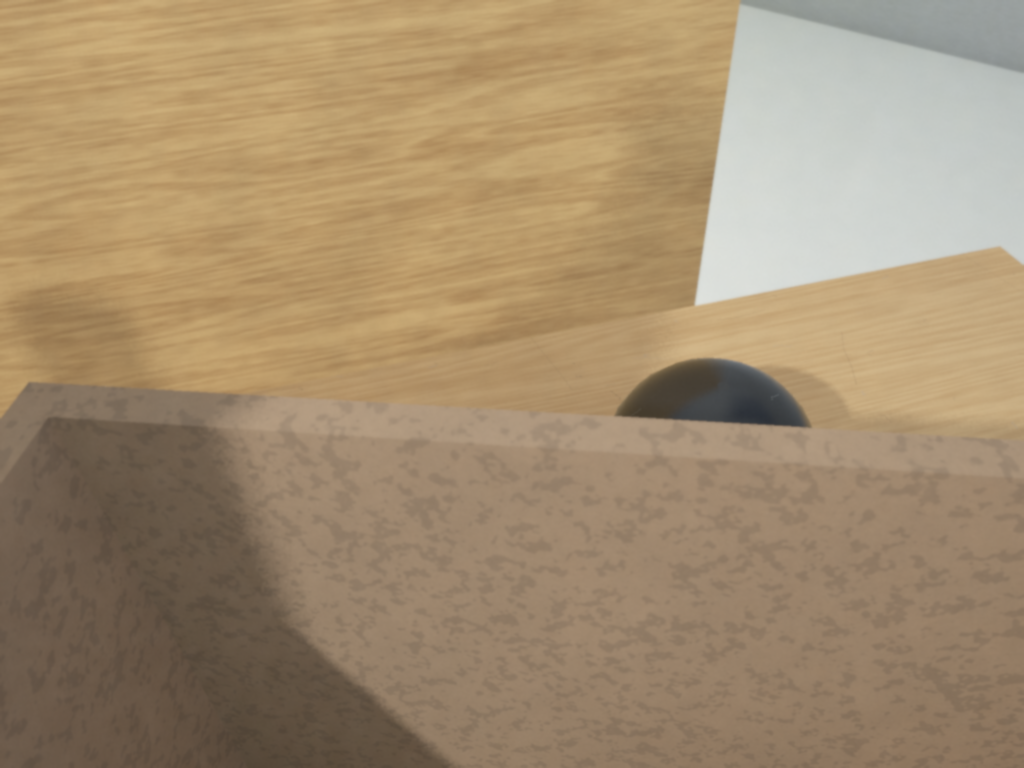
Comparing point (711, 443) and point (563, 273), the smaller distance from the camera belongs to point (711, 443).
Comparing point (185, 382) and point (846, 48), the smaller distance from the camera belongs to point (185, 382).
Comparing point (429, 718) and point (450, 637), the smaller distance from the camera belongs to point (450, 637).
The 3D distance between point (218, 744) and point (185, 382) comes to 47.3 cm.
